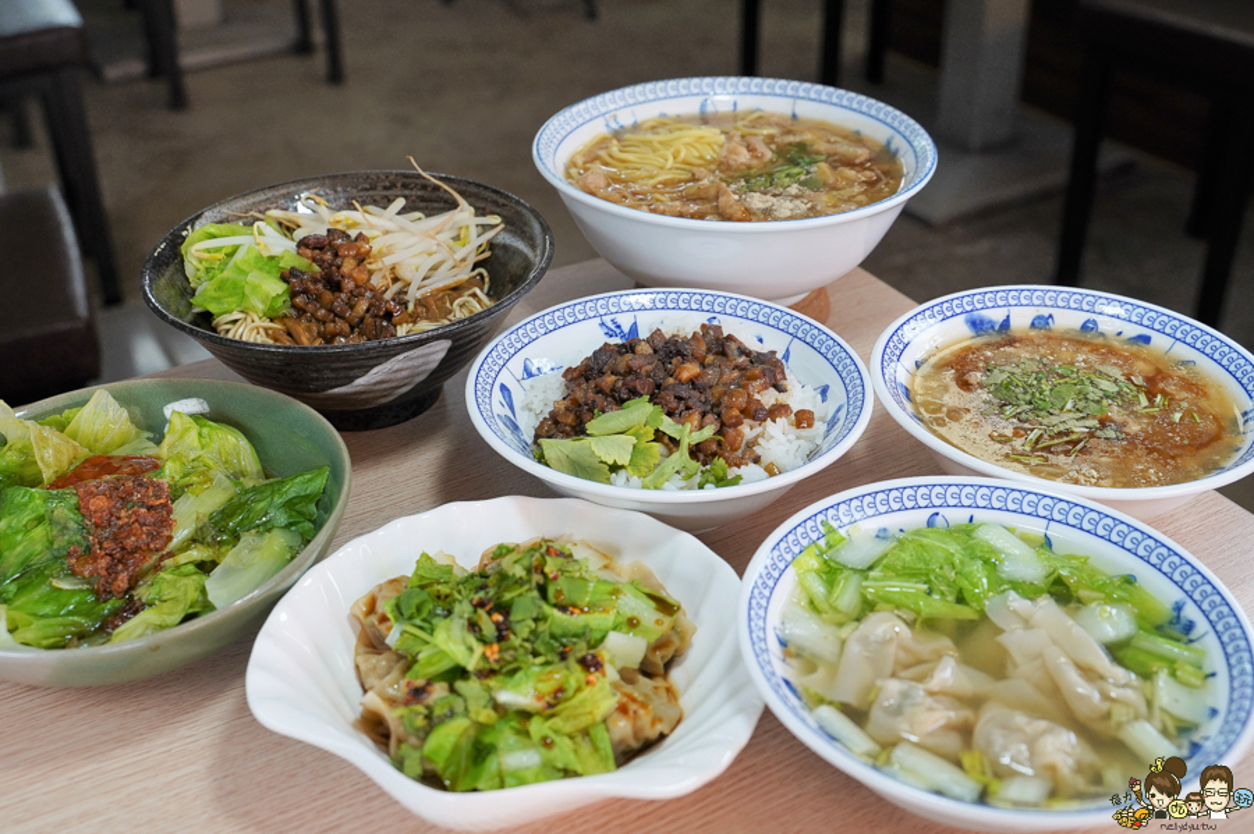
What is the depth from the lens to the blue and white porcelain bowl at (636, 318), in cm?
52.4
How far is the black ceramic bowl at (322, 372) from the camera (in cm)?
54.4
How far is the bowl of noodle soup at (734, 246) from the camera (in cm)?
62.5
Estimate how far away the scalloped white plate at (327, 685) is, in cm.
39.2
